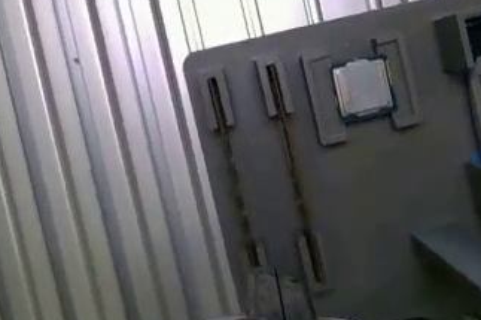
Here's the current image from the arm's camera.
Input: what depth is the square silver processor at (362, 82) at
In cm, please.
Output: 36.1
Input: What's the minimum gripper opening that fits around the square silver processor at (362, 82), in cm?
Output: 3.3
